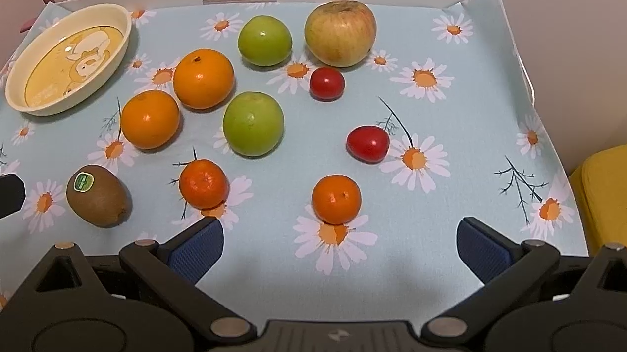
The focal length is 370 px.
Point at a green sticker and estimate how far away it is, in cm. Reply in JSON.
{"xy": [83, 182], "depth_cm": 25.7}
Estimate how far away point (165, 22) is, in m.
0.446
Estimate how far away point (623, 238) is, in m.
0.585
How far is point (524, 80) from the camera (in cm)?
32.8
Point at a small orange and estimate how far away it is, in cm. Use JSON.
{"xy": [149, 115], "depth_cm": 29.9}
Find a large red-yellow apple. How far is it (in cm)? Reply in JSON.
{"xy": [341, 28], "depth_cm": 34.2}
